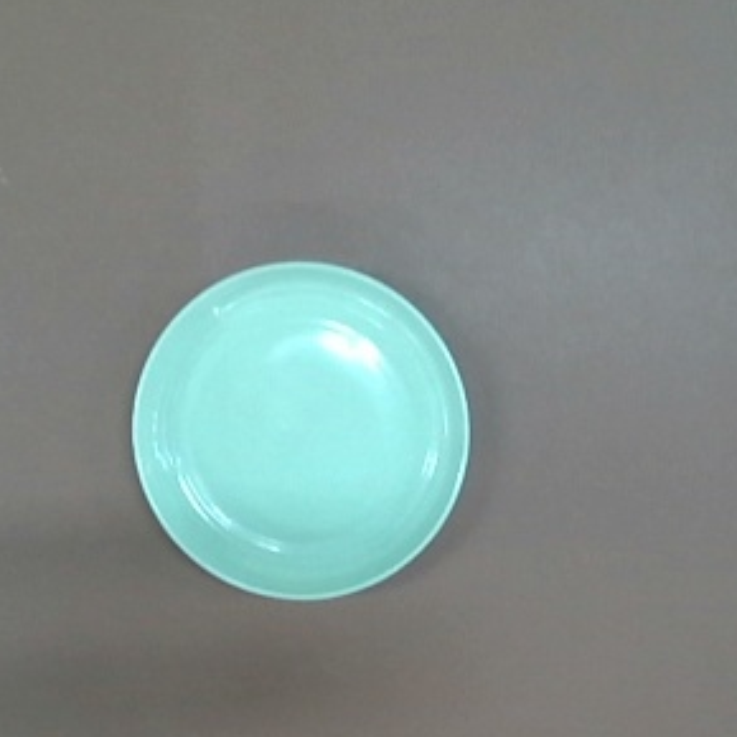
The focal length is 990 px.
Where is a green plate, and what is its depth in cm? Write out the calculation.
Pixel: (301, 410)
Endpoints: (301, 263), (301, 598)
Size in the image = 598 - 263 = 335 px
Actual size: about 19.8 cm
Depth = focal length * actual size / size in the image = 990 * 19.8 / 335 = 58.5 cm
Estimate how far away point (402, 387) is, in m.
0.593
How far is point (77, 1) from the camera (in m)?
0.568
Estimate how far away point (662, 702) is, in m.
0.625
